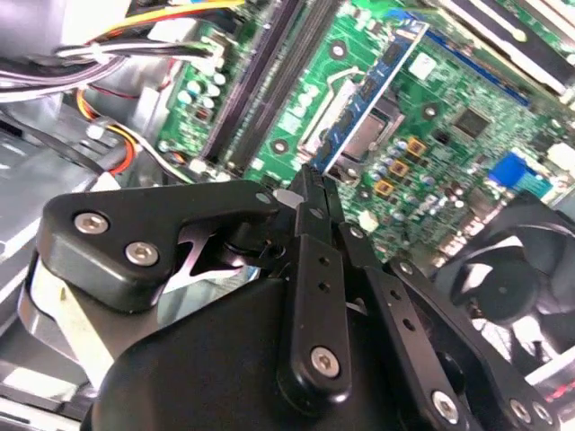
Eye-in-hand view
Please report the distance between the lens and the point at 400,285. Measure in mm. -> roughly 103 millimeters
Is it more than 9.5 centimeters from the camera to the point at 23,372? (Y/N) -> Y
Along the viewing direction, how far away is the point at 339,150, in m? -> roughly 0.177 meters
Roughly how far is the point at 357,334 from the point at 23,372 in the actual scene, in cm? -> roughly 21.6 centimeters
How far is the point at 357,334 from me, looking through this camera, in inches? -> roughly 3.4 inches
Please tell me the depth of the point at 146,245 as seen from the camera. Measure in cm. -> roughly 7.6 centimeters
